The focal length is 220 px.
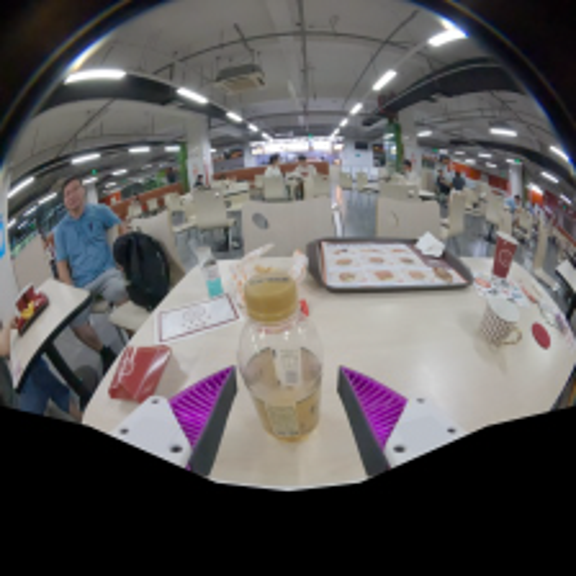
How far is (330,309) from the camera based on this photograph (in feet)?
1.314

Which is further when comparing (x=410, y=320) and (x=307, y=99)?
(x=307, y=99)

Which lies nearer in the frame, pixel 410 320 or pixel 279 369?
pixel 279 369

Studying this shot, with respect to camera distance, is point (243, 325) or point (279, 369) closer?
point (279, 369)

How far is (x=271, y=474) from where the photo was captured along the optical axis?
16.3cm

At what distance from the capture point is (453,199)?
145.8cm

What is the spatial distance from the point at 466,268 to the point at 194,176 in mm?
7207

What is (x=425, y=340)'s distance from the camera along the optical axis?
0.995 ft

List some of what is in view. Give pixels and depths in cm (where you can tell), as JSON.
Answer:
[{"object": "paper sheet", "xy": [199, 317], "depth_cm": 40.5}, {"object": "red can", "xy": [505, 261]}, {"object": "grey tray", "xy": [387, 266], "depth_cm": 51.8}, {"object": "white desk", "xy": [412, 322], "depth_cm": 34.4}, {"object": "red packet", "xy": [140, 371], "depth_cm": 25.2}, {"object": "small glass", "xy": [497, 325]}]

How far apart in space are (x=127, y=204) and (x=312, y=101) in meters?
6.019

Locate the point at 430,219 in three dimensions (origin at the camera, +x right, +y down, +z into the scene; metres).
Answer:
(0.602, -0.286, 0.788)

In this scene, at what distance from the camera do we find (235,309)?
1.374 ft

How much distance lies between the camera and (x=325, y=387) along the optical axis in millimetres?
260

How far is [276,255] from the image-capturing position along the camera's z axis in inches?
33.36

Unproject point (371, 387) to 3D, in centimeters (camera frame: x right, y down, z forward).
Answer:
(4.6, 5.6, 11.0)

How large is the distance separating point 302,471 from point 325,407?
86 millimetres

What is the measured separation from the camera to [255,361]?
13.5cm

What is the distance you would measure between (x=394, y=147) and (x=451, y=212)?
212.71 inches
